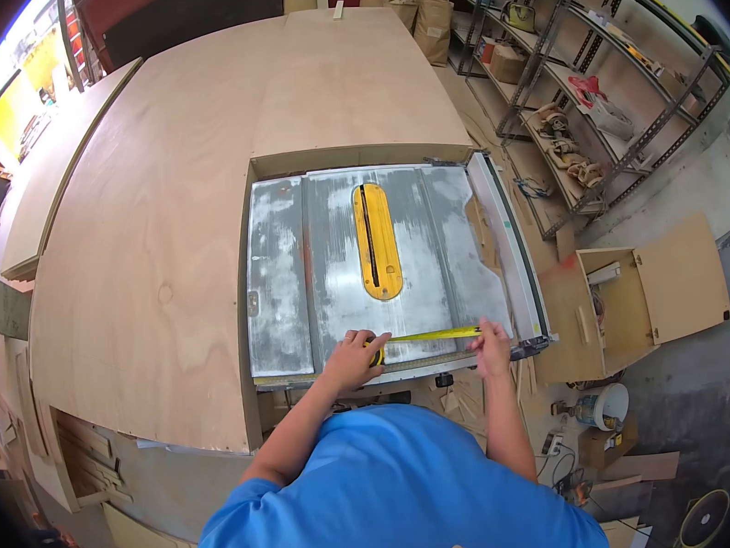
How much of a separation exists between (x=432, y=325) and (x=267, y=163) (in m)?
0.714

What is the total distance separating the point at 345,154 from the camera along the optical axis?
0.880 m

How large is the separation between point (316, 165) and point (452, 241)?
512 millimetres

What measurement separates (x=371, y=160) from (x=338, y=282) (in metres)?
0.470

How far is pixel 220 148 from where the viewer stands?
0.840 metres

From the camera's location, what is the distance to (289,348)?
2.073 ft

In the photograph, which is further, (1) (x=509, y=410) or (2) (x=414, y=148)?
(2) (x=414, y=148)

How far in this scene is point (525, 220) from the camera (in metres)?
1.805

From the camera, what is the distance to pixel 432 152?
0.894m

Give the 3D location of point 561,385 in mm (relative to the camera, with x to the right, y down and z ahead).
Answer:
(1245, 718, 1377)

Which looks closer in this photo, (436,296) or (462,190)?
(436,296)

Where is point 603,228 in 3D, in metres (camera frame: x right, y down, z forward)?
(1.651, -0.308, 1.423)

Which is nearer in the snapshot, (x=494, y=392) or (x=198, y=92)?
(x=494, y=392)

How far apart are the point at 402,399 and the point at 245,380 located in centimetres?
95.5

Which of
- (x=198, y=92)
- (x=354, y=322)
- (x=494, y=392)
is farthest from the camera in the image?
(x=198, y=92)

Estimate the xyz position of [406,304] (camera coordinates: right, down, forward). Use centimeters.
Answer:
(10.0, 7.2, 67.4)

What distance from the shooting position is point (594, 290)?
1.460 meters

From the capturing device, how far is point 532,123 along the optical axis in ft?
4.970

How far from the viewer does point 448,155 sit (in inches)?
35.14

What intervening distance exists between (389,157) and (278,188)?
38.6 centimetres

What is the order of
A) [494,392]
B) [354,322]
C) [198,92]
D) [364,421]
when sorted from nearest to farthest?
[364,421], [494,392], [354,322], [198,92]

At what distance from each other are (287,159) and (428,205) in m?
0.479

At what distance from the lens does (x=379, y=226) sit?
0.746 meters
